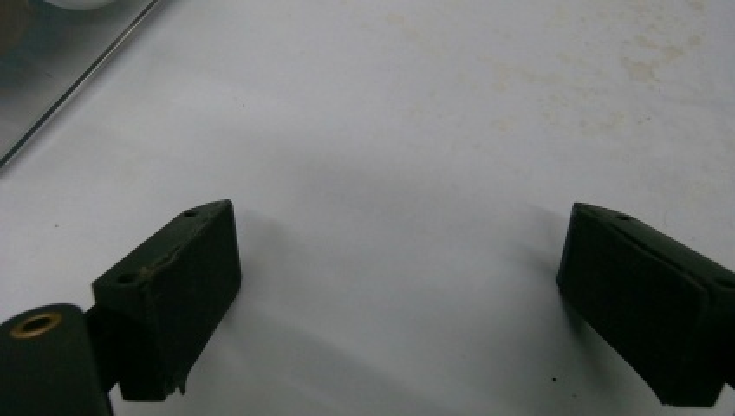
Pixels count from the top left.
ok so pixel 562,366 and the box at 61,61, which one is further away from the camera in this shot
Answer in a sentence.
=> The box at 61,61 is the more distant one.
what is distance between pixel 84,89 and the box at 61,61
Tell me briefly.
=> Roughly 1.7 centimetres in a straight line.
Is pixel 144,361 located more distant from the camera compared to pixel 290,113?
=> no
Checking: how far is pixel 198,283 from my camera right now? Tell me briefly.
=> Close to 7.6 centimetres.
